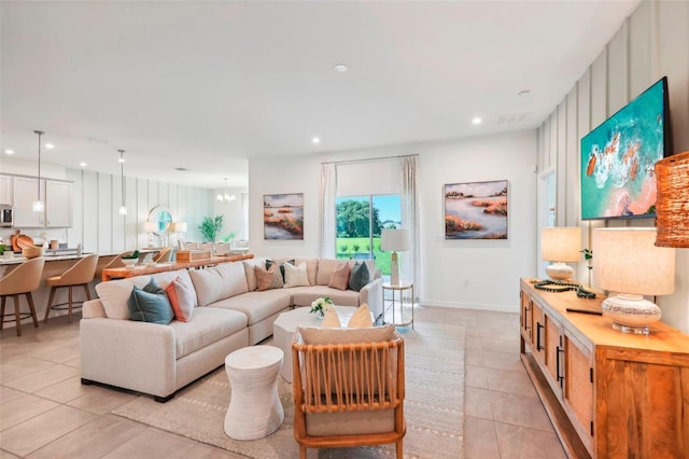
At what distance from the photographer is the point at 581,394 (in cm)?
175

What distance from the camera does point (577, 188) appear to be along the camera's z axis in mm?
3246

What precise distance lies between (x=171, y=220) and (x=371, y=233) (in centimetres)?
717

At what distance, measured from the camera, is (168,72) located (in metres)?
3.09

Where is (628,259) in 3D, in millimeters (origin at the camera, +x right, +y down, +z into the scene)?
(1437, 150, 1612)

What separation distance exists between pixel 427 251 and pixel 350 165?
2.22 m

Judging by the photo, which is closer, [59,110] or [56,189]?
[59,110]

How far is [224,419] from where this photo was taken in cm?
227

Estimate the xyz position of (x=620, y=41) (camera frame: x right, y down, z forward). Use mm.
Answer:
(2104, -1432, 2426)

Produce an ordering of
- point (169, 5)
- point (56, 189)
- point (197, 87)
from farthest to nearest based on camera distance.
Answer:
point (56, 189) → point (197, 87) → point (169, 5)

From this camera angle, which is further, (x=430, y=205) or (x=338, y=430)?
(x=430, y=205)

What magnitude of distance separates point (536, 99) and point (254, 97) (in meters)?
3.33

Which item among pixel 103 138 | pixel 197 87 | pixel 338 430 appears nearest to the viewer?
pixel 338 430

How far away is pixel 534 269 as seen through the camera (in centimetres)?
502

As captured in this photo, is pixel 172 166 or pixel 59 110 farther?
pixel 172 166

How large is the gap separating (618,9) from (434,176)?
3.45 metres

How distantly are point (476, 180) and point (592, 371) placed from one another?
165 inches

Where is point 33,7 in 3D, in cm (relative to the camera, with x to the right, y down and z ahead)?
(-211, -151, 216)

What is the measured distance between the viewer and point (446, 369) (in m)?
3.09

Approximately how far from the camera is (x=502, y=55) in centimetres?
283

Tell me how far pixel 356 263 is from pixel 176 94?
312 centimetres

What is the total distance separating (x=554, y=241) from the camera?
2988 mm

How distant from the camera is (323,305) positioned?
10.1ft
